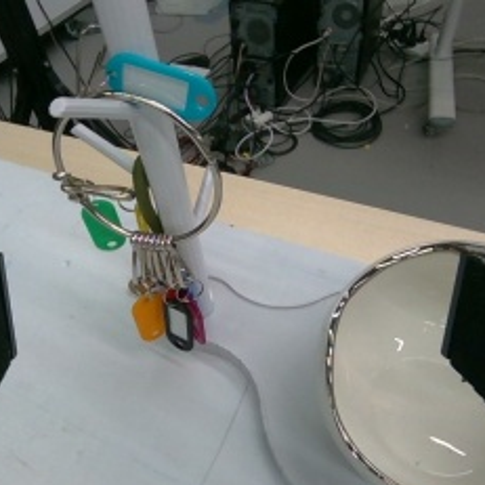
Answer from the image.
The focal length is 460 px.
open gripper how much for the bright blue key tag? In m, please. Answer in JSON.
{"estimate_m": 0.015}
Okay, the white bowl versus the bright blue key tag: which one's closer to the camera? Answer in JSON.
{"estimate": "bright blue key tag"}
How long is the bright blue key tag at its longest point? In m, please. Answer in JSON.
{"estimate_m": 0.046}
